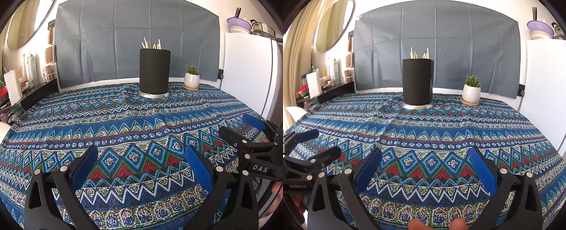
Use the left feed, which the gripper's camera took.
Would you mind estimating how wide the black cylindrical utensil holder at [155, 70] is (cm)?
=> Something like 10.1 centimetres.
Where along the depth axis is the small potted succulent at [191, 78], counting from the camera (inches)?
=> 17.6 inches.
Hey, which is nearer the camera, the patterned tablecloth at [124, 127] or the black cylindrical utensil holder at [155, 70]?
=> The patterned tablecloth is the nearer one.
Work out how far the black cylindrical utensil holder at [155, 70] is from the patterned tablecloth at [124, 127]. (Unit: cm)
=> Around 21.3 centimetres, point to point.
